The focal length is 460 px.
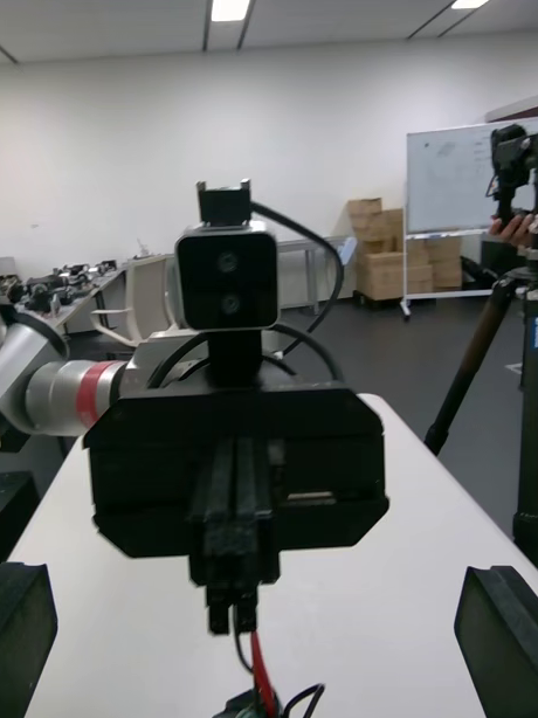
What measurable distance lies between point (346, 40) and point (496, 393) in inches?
155.08

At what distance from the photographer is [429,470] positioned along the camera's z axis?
817 millimetres

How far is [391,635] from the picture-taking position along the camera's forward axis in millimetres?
512

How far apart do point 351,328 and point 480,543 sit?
3936mm

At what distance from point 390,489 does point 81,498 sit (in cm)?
54.8

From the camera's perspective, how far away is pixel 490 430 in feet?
8.04

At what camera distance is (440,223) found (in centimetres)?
434.3

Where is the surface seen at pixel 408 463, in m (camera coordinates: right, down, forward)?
(0.256, 0.192, 0.848)

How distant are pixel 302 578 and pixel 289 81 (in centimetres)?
513.4

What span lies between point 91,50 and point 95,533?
194.80 inches

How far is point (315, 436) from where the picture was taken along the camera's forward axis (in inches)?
7.26

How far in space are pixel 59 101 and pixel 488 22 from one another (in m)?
4.37

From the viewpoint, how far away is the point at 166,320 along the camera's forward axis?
121.13 inches

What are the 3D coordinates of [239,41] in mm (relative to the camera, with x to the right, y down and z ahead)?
(-289, -3083, 4394)

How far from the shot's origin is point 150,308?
9.526 ft

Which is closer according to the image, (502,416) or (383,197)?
(502,416)

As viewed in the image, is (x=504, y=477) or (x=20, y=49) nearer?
(x=504, y=477)

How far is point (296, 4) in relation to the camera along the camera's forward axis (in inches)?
149.64

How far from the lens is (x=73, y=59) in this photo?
438.2 cm

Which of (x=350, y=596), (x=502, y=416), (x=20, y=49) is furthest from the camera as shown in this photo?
(x=20, y=49)

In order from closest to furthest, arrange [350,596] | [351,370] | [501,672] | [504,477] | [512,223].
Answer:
[501,672]
[350,596]
[512,223]
[504,477]
[351,370]

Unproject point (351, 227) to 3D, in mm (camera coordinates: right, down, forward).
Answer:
(909, -1455, 5080)

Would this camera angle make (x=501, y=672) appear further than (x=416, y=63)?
No
